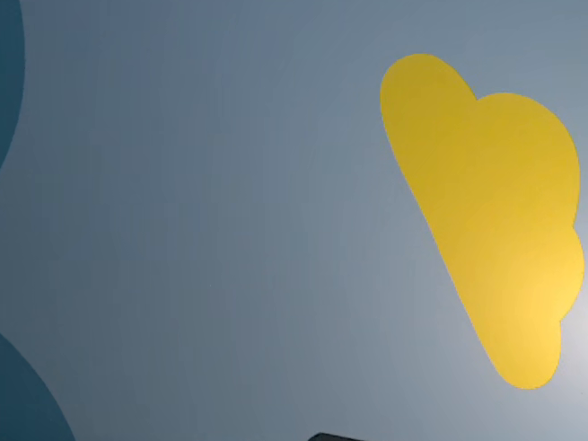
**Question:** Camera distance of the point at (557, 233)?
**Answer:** approximately 23.9 inches

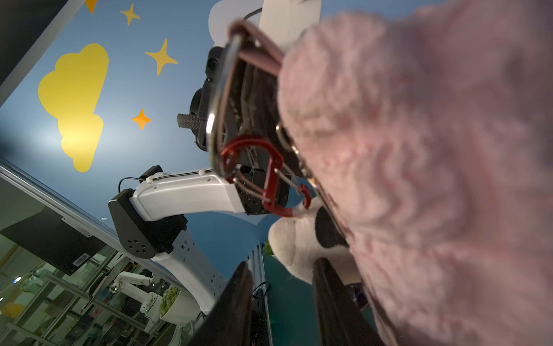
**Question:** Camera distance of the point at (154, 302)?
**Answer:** approximately 48.1 inches

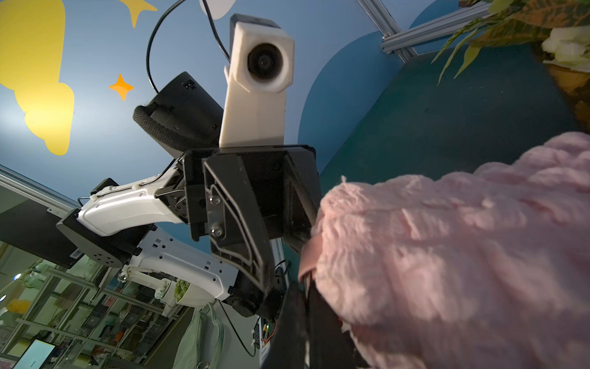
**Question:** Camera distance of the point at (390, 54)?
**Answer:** approximately 27.8 inches

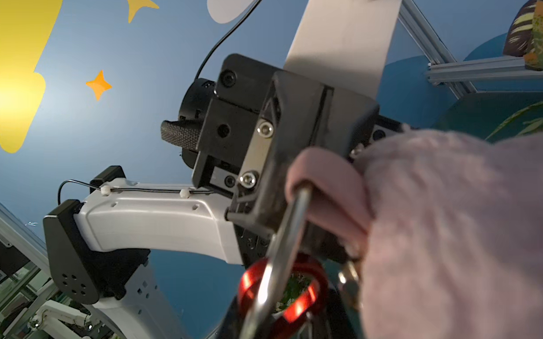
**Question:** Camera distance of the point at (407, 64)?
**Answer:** approximately 29.1 inches

